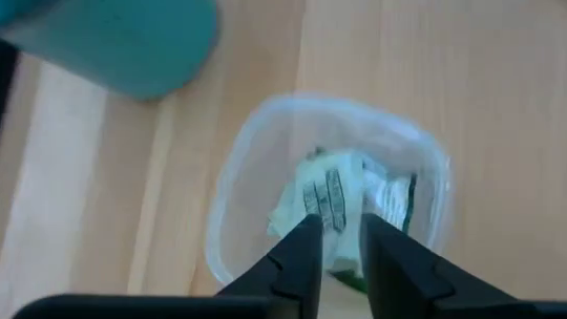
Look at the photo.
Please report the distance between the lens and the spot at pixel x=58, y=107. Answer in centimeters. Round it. 26 centimeters.
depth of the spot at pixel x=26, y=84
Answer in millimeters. 280 millimeters.
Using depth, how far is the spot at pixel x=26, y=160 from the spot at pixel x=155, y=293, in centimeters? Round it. 15 centimeters.
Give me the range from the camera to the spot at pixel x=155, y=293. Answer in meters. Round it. 0.20 meters.
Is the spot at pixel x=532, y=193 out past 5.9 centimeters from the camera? Yes.
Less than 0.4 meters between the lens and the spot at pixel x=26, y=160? Yes.
